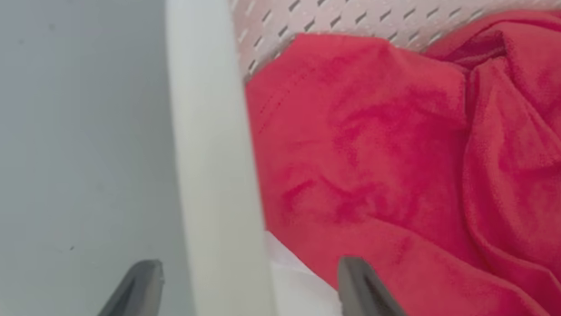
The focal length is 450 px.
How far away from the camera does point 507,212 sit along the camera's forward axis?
0.180 metres

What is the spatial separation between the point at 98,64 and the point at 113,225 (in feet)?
0.291

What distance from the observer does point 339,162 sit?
0.195 meters

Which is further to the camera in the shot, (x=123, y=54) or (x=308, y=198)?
(x=123, y=54)

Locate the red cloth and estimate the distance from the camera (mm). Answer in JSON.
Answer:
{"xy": [495, 165], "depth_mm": 183}

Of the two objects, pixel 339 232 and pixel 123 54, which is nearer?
pixel 339 232

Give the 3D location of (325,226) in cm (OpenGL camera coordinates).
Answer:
(1.9, -2.9, -19.0)

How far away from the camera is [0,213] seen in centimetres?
22.5

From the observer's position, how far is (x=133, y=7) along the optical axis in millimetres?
259

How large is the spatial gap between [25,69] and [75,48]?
2.9 centimetres

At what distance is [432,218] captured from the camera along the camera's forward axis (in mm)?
195

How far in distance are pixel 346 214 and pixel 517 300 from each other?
0.074 m

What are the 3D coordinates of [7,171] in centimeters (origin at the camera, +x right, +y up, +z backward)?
(-14.4, -0.6, -23.1)

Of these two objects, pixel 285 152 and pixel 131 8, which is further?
pixel 131 8

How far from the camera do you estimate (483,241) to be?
184 millimetres

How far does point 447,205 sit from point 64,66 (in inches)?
8.19

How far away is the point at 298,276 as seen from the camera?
20.4cm

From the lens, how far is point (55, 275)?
0.221 m
